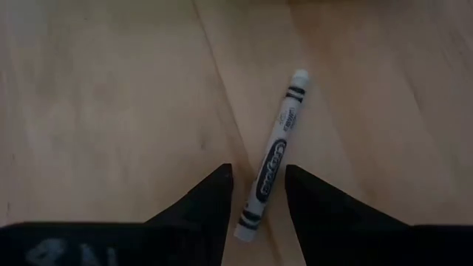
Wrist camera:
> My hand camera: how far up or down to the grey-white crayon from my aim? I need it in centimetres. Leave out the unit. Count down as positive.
-1.3
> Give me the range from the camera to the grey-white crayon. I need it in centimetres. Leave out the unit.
10.4
